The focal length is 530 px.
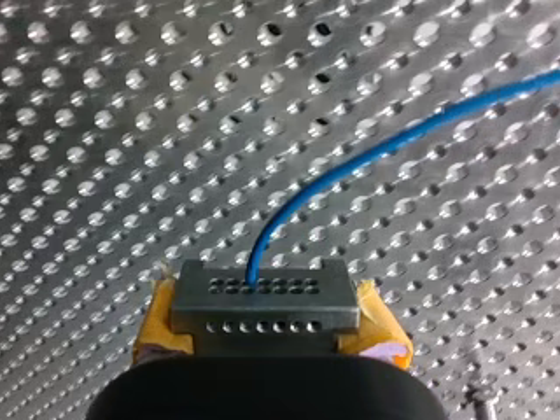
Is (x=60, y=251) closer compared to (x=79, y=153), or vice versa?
(x=79, y=153)

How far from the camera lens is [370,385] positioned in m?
0.081

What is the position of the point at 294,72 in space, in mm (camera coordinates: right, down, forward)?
(6, -57, 220)

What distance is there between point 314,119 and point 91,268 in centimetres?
16.4

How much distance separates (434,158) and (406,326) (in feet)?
0.355

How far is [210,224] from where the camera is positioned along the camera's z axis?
275 millimetres

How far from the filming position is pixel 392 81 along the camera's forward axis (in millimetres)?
217

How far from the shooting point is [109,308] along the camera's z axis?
0.327 meters

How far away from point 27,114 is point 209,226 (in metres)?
0.104

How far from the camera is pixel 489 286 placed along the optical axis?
0.272m

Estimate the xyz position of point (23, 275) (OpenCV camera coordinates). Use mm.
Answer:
(-158, 40, 318)

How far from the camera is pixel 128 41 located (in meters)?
0.220

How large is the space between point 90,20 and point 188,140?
0.065 meters

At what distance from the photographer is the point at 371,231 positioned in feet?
0.860

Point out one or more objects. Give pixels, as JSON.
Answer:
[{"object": "blue cable", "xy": [371, 153]}]

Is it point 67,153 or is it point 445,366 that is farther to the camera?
point 445,366

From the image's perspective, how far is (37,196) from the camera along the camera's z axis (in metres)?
0.278

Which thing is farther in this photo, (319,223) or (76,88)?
(319,223)
